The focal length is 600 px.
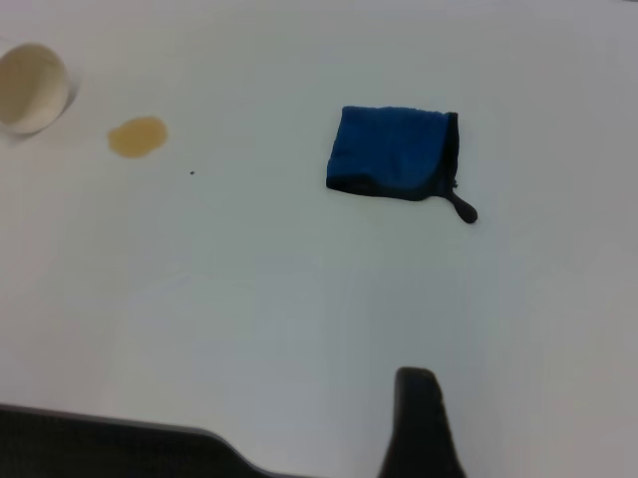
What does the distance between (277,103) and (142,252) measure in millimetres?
219

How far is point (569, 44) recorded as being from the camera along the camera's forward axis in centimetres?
69.3

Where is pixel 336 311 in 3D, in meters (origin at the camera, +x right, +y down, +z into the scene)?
(0.020, 0.058, 0.518)

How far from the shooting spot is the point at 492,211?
572mm

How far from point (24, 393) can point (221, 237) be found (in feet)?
0.671

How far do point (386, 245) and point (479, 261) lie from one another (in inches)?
3.31

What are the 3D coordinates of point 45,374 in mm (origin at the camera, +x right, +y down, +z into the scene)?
(-215, 105, 491)

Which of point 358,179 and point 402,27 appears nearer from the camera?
point 358,179

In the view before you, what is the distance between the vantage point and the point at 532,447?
45.8cm

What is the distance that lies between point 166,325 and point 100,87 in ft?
0.984

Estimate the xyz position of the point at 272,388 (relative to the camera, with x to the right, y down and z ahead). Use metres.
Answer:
(-0.033, 0.115, 0.483)

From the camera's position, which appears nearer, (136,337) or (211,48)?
(136,337)

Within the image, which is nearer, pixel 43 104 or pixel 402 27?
pixel 43 104

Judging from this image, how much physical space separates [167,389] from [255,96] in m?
0.328

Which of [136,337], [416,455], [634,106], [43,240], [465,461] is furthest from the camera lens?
[634,106]

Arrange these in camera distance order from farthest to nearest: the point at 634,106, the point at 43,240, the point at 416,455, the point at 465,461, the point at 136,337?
the point at 634,106, the point at 43,240, the point at 136,337, the point at 465,461, the point at 416,455

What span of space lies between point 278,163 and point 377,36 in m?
0.216

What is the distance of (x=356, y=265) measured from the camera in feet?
1.779

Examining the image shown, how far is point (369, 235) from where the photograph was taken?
1.833 ft

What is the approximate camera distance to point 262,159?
0.607 meters

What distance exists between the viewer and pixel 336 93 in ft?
2.147

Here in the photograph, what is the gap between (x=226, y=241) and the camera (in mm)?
556

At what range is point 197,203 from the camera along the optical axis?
0.579 m
